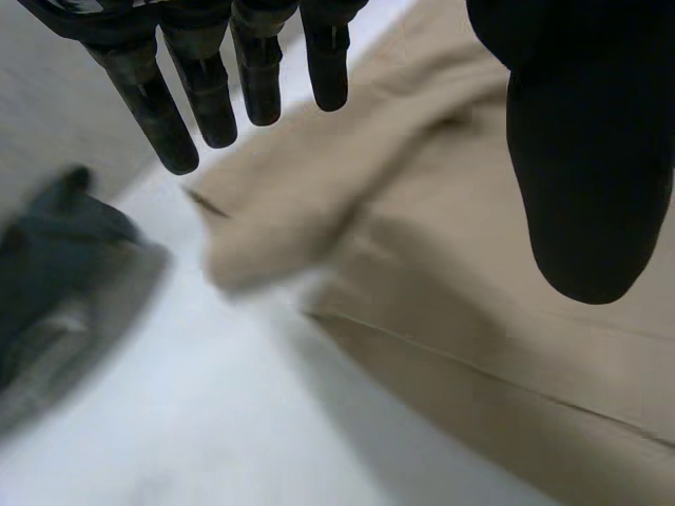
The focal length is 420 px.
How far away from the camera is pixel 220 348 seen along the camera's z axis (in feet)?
0.939

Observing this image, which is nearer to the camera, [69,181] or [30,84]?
[69,181]

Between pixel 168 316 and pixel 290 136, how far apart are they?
23.0 cm

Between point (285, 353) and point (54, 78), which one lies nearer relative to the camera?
point (285, 353)

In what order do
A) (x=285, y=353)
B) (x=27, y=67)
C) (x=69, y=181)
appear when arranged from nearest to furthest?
(x=285, y=353), (x=69, y=181), (x=27, y=67)

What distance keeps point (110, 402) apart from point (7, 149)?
0.499 metres

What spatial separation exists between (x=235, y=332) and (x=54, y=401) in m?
0.178

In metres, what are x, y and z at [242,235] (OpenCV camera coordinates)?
(-0.084, -0.018, 0.363)

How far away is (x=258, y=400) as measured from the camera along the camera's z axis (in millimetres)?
244

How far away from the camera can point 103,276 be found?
36.9 centimetres

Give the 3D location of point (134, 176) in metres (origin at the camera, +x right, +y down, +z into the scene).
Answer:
(-0.345, -0.136, 0.697)

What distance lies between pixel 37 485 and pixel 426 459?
279 mm

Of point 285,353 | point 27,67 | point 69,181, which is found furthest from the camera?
point 27,67

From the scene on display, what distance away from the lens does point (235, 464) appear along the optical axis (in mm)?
222

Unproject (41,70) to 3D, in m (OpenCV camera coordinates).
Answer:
(-0.424, -0.267, 0.586)

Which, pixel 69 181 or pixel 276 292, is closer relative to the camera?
pixel 276 292

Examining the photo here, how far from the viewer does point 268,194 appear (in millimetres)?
394

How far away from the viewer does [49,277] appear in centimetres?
31.9

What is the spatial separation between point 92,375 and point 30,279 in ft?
0.301

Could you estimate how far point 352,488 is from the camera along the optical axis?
19.0 centimetres

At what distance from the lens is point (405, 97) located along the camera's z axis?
0.382 meters

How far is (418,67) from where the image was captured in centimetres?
40.3

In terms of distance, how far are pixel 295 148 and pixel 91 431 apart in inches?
12.06
